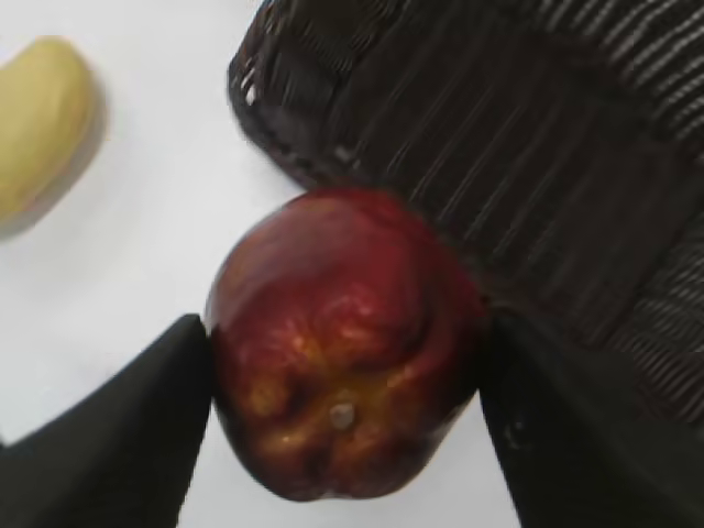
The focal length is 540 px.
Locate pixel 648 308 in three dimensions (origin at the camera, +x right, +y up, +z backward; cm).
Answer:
(18.6, -4.1, -34.4)

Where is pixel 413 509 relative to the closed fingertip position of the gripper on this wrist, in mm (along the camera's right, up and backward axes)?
(38, -140, -217)

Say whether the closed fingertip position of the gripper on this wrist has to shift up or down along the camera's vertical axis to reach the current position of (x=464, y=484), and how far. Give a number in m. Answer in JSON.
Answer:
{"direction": "down", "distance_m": 0.125}

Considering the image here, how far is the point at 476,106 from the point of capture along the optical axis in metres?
0.345

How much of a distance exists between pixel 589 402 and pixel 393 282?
3.6cm

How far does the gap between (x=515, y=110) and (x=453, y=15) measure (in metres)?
0.072

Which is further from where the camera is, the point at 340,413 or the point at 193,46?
the point at 193,46

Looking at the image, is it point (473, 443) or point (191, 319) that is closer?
point (191, 319)

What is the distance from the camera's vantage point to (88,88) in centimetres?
33.6

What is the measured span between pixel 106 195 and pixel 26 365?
0.115 metres

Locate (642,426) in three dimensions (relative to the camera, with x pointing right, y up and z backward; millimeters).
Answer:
(40, -26, -76)

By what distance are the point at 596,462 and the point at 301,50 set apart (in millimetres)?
305

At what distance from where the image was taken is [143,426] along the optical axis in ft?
0.255

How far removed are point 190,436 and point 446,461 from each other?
276mm

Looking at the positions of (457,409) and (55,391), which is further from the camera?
(55,391)

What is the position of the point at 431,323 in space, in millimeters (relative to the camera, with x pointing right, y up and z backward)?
(14, -15, -101)

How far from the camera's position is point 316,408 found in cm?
9.6

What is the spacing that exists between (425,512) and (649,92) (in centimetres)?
29.8

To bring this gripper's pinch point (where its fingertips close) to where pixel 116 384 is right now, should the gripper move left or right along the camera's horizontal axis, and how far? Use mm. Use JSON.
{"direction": "left", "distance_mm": 38}

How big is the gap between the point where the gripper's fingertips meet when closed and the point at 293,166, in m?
0.212

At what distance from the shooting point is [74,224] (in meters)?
0.334

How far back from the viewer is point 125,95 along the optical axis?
333 mm

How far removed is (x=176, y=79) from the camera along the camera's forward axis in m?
0.333

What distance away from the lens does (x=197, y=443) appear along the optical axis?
0.102 meters

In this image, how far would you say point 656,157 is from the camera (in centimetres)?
34.3
